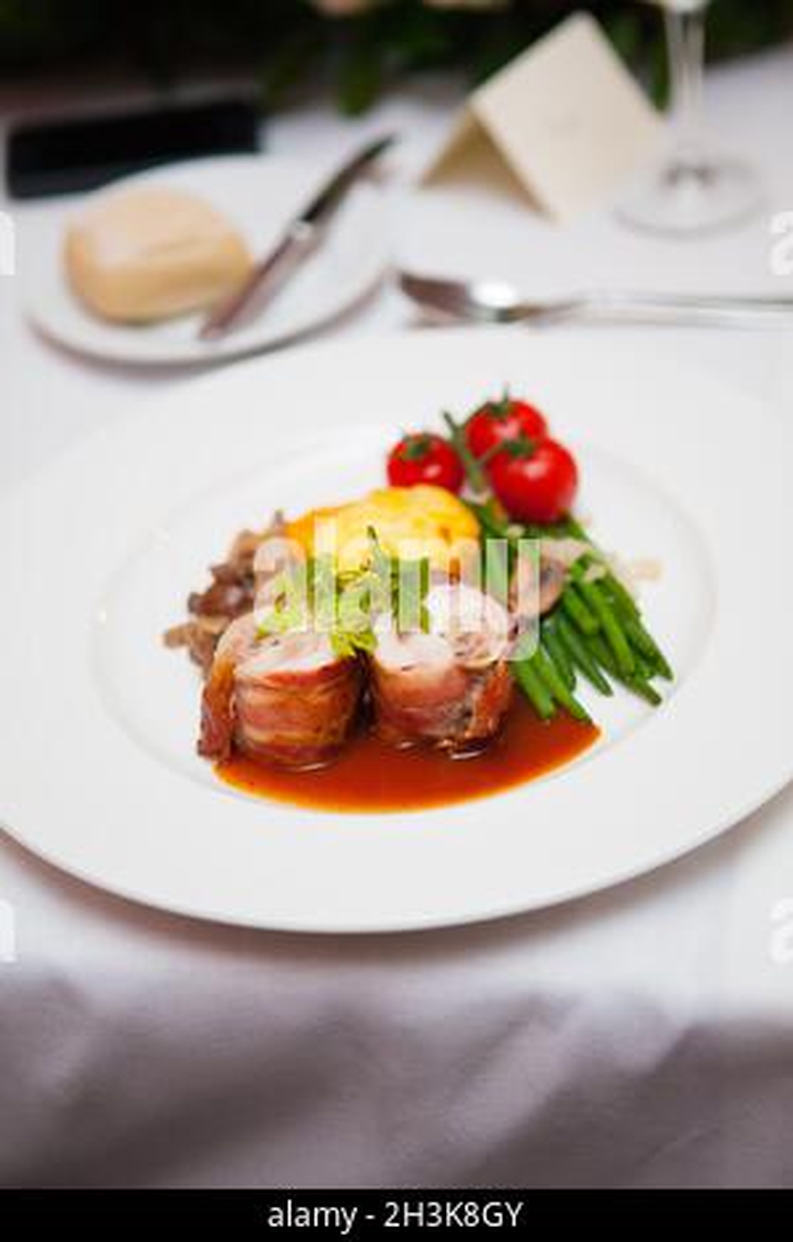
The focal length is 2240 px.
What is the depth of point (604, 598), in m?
0.808
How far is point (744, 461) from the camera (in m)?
0.844
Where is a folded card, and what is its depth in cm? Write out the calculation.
Pixel: (559, 122)
Endpoints: (426, 170), (643, 93)
Size in the image = sqrt((643 - 426)**2 + (170 - 93)**2) = 230 px
Actual size ~ 10.8 cm
Distance = focal length * actual size / size in the image = 2240 * 10.8 / 230 = 105.2 cm
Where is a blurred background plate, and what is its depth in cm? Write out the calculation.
Pixel: (260, 225)
Endpoints: (27, 307), (387, 225)
Size in the image = sqrt((387 - 27)**2 + (307 - 225)**2) = 369 px
Actual size ~ 16.9 cm
Distance = focal length * actual size / size in the image = 2240 * 16.9 / 369 = 102.6 cm
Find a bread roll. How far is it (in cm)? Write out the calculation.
Pixel: (154, 255)
Endpoints: (67, 260), (247, 252)
Size in the image = sqrt((247 - 67)**2 + (260 - 252)**2) = 180 px
Actual size ~ 8.0 cm
Distance = focal length * actual size / size in the image = 2240 * 8.0 / 180 = 99.6 cm
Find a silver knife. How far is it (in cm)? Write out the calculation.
Pixel: (289, 247)
Endpoints: (207, 339), (387, 136)
Size in the image = sqrt((387 - 207)**2 + (339 - 136)**2) = 271 px
Actual size ~ 12.3 cm
Distance = focal length * actual size / size in the image = 2240 * 12.3 / 271 = 101.7 cm
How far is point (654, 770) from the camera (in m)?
0.726
